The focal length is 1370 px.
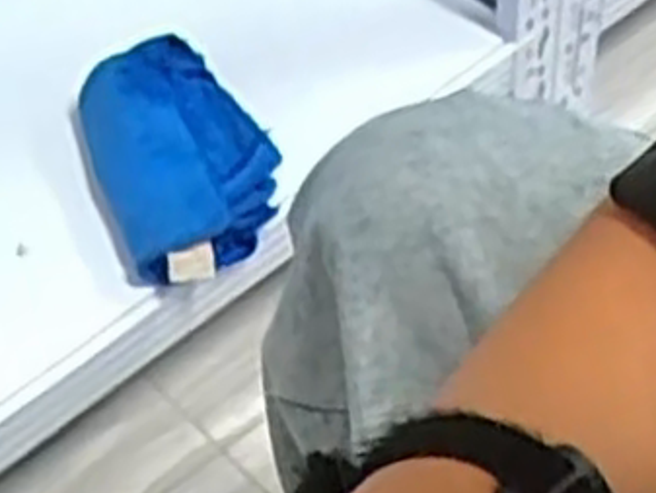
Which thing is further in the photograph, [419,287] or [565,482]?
[419,287]

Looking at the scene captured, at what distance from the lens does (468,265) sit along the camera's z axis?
506 mm

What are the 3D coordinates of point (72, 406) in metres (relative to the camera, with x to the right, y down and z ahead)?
(-0.174, 0.109, 0.928)

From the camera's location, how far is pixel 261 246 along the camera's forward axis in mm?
953

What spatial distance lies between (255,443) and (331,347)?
0.46 meters

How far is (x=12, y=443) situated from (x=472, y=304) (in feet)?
1.62

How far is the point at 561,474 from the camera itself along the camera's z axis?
1.089 ft

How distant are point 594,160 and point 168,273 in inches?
17.57

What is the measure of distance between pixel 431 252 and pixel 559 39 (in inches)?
24.90

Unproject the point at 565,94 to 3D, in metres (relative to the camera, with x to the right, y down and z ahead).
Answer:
(0.200, -0.127, 1.160)

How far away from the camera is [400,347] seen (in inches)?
20.56

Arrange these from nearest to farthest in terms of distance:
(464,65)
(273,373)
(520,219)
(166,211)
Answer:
1. (520,219)
2. (273,373)
3. (166,211)
4. (464,65)

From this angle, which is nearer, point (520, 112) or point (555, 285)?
point (555, 285)

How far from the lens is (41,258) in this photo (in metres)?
0.96

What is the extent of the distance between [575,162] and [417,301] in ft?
0.27

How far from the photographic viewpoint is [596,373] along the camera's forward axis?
15.00 inches

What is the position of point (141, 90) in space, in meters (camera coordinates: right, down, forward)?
(-0.132, -0.110, 0.976)

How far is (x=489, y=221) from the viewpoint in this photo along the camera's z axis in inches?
20.07

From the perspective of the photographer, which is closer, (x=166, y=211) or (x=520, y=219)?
(x=520, y=219)

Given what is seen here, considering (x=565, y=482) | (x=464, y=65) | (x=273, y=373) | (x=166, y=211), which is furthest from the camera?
(x=464, y=65)

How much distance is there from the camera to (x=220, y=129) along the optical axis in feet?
3.13

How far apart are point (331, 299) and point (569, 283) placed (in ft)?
0.57

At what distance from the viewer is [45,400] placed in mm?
904
